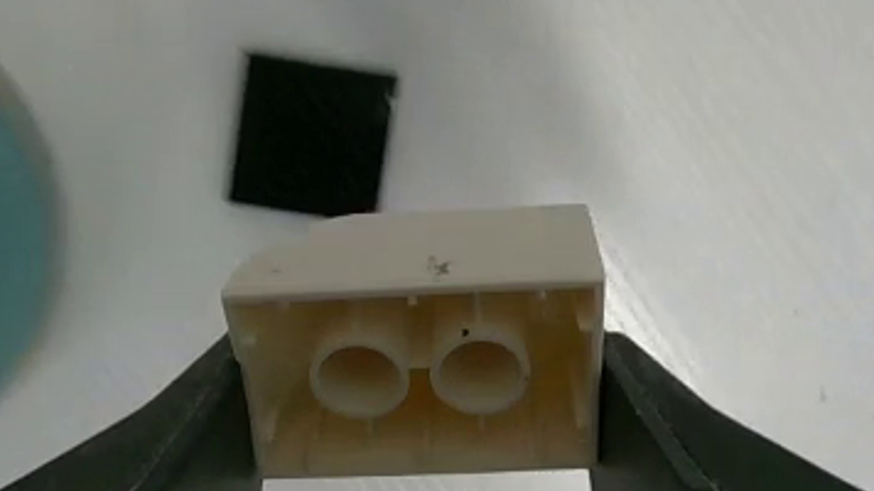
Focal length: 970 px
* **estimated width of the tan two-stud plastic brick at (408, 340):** 2 inches
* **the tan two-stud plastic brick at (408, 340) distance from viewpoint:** 5 inches
